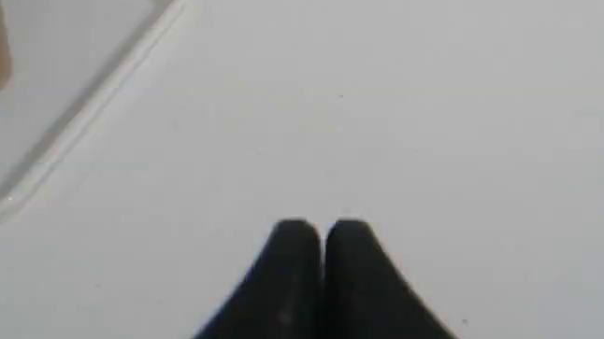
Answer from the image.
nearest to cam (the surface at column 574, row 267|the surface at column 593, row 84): The surface at column 574, row 267.
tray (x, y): column 89, row 69
